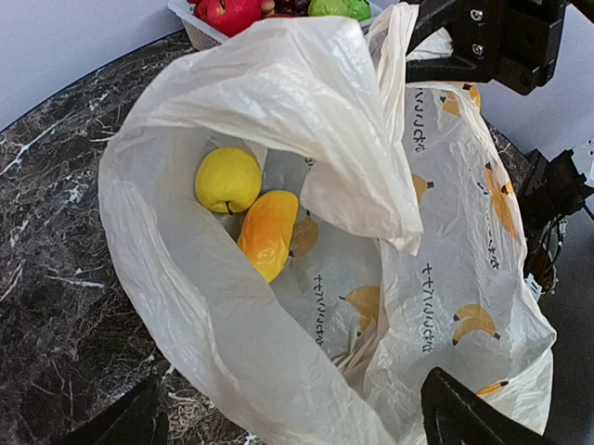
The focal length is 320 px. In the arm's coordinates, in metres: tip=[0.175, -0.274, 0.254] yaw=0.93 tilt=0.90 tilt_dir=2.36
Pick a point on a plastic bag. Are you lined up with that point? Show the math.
Plastic bag: pixel (290, 87)
Where the gripper would land if it went straight down: (255, 379)
Offset right in the picture ≈ -0.008 m, after correcting for the viewing angle (in raw pixels, the point is right of the landing spot)
Offset up in the picture ≈ 0.089 m
Picture right, in the arm's axes = (cos(yaw), sin(yaw)) = (cos(0.93), sin(0.93)) = (0.598, 0.802)
Picture up, in the arm's axes = (-sin(yaw), cos(yaw)) = (-0.802, 0.598)
Move = offset right × picture right + offset up × picture up = -0.008 × (0.598, 0.802) + 0.089 × (-0.802, 0.598) = (-0.076, 0.047) m
New position = tip + move = (0.175, -0.274) + (-0.076, 0.047) = (0.099, -0.227) m
Distance to move = √((-0.076)² + 0.047²) = 0.089 m
Lined up (within 0.02 m)? 0.089 ≥ 0.02, so no
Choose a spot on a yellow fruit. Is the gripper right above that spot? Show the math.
Yellow fruit: pixel (266, 231)
Where the gripper would land if it went straight down: (255, 379)
Offset right in the picture ≈ 0.003 m
Offset up in the picture ≈ 0.135 m
Picture right, in the arm's axes = (cos(yaw), sin(yaw)) = (cos(0.93), sin(0.93)) = (0.598, 0.802)
Picture up, in the arm's axes = (-sin(yaw), cos(yaw)) = (-0.802, 0.598)
Move = offset right × picture right + offset up × picture up = 0.003 × (0.598, 0.802) + 0.135 × (-0.802, 0.598) = (-0.106, 0.083) m
New position = tip + move = (0.175, -0.274) + (-0.106, 0.083) = (0.069, -0.191) m
Distance to move = √((-0.106)² + 0.083²) = 0.135 m
Lined up (within 0.02 m)? 0.135 ≥ 0.02, so no
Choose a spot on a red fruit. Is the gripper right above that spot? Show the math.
Red fruit: pixel (229, 18)
Where the gripper would land if it went straight down: (255, 379)
Offset right in the picture ≈ -0.064 m
Offset up in the picture ≈ 0.422 m
Picture right, in the arm's axes = (cos(yaw), sin(yaw)) = (cos(0.93), sin(0.93)) = (0.598, 0.802)
Picture up, in the arm's axes = (-sin(yaw), cos(yaw)) = (-0.802, 0.598)
Move = offset right × picture right + offset up × picture up = -0.064 × (0.598, 0.802) + 0.422 × (-0.802, 0.598) = (-0.377, 0.201) m
New position = tip + move = (0.175, -0.274) + (-0.377, 0.201) = (-0.202, -0.073) m
Distance to move = √((-0.377)² + 0.201²) = 0.427 m
Lined up (within 0.02 m)? 0.427 ≥ 0.02, so no
